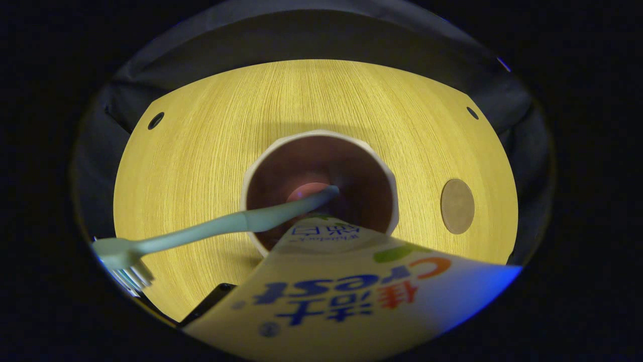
Q1. How far into the scene is pixel (408, 239), counting from the camera in centimetres? Number only.
A1. 20.2

Q2. So how far away from us is pixel (196, 132) in this picture in centimetres? Number only.
A2. 21.9

Q3. closest to cam between pixel (386, 137) and pixel (192, 203)?
A3. pixel (192, 203)

Q4. Give the depth of pixel (363, 127) relative to the camera. [centimetres] Number only.
A4. 25.0

Q5. At what distance from the camera does pixel (381, 121) appear in centimetres? Number only.
A5. 25.9

Q6. depth from camera for pixel (264, 99)
[centimetres] Number only.
A6. 24.4

